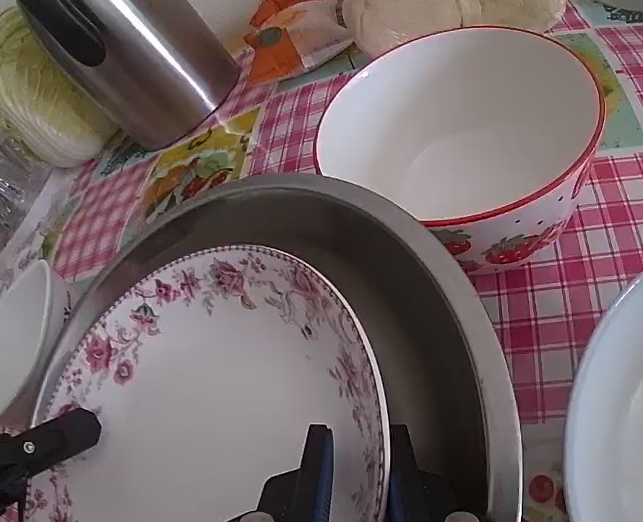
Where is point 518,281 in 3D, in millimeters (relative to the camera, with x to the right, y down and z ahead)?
(82, 7, 172)

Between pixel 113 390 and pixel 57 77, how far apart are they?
35.6 cm

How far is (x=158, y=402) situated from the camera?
180 mm

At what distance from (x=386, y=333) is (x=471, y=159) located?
121 millimetres

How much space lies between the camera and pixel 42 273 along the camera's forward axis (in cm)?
26.3

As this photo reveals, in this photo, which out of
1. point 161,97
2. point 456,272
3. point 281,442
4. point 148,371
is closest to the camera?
point 456,272

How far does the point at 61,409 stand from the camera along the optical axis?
18.8cm

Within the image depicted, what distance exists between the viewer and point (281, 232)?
175 mm

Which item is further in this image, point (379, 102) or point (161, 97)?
point (161, 97)

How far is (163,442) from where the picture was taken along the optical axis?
17.0 centimetres

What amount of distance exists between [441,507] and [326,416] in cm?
6.6

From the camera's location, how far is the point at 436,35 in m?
0.18

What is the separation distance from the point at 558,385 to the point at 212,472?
0.445ft

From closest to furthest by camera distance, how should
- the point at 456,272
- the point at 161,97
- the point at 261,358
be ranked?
the point at 456,272 → the point at 261,358 → the point at 161,97

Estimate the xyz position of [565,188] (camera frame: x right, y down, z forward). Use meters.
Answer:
(0.074, -0.024, 0.121)

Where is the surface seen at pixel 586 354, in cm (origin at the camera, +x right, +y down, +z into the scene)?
(6.7, 2.2, 9.7)

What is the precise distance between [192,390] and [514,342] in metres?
0.13

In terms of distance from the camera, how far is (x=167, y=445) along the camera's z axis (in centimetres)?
16.8

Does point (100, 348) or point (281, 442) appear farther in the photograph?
point (100, 348)

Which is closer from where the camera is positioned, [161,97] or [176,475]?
[176,475]

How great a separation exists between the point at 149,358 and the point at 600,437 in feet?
0.60

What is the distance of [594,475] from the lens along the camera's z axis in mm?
92

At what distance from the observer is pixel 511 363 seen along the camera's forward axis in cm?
15.7
